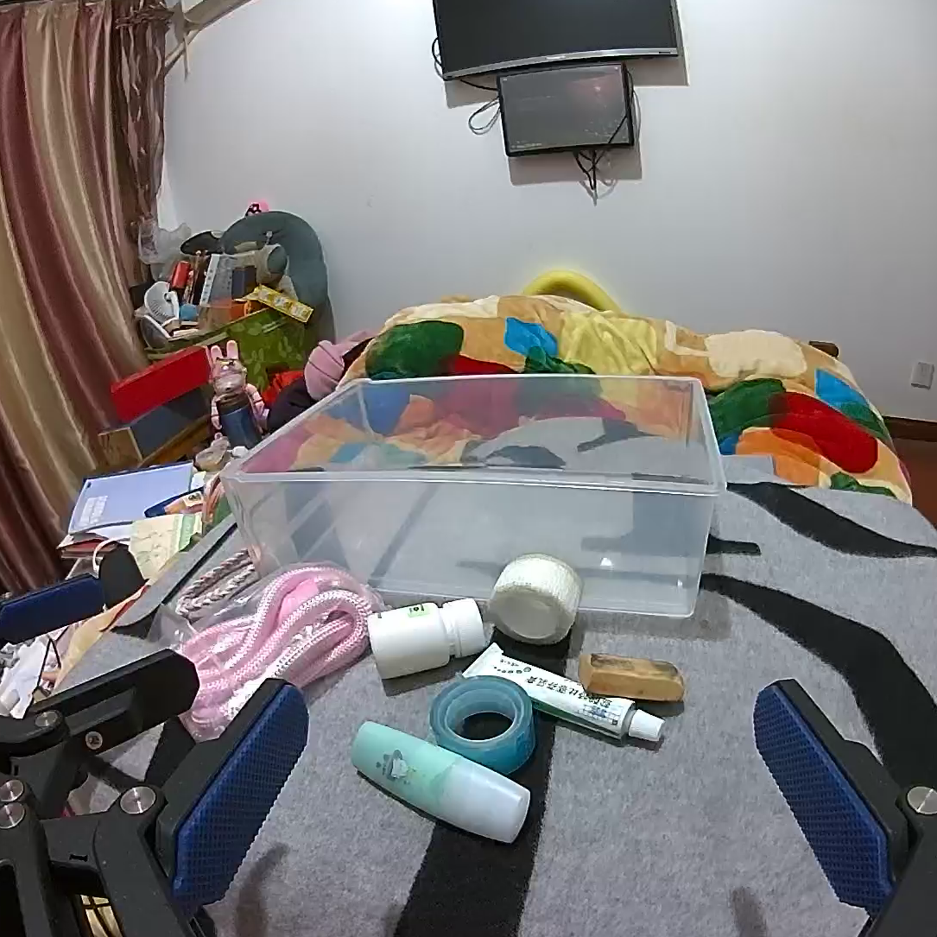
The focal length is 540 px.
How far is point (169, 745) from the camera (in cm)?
19.7
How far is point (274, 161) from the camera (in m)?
1.49
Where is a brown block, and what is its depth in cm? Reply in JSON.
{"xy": [632, 675], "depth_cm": 19.7}
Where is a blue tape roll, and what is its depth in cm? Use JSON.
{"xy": [486, 723], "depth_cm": 20.8}
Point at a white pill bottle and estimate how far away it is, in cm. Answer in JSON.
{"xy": [426, 634], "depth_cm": 22.3}
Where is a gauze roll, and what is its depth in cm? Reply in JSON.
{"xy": [536, 598], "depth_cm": 22.8}
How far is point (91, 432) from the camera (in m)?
1.35
